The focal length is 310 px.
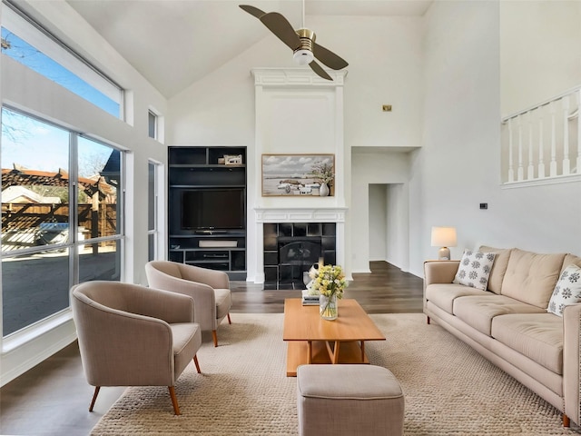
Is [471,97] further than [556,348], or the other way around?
[471,97]

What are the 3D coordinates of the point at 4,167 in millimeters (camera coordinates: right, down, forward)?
(-2395, -423, 2572)

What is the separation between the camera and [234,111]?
6.12 m

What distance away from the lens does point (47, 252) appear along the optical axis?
9.88 ft

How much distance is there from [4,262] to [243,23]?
4771 mm

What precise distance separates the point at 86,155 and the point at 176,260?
297 centimetres

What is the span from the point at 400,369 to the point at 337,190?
12.6 feet

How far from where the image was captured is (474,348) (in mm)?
2773

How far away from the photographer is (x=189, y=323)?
2.48m

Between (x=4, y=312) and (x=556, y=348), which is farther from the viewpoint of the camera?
(x=4, y=312)

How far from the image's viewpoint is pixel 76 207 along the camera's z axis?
3.40 meters

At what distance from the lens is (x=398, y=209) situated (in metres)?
7.39

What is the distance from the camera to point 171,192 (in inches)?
243

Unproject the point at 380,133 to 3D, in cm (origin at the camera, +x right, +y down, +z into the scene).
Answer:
(185, -172, 627)

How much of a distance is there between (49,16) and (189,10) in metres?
1.87

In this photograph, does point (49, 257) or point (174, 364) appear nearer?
point (174, 364)

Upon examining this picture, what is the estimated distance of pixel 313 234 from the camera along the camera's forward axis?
604 centimetres

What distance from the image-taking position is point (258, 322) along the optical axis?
12.2 ft

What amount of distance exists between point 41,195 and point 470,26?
6066 millimetres

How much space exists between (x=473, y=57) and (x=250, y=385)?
5282mm

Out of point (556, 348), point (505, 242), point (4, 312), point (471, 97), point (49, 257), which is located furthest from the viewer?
point (471, 97)

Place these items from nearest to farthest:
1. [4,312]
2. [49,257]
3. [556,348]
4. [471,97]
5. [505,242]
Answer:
1. [556,348]
2. [4,312]
3. [49,257]
4. [505,242]
5. [471,97]

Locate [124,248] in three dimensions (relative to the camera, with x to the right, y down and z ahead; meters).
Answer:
(-2.45, 0.45, 4.53)
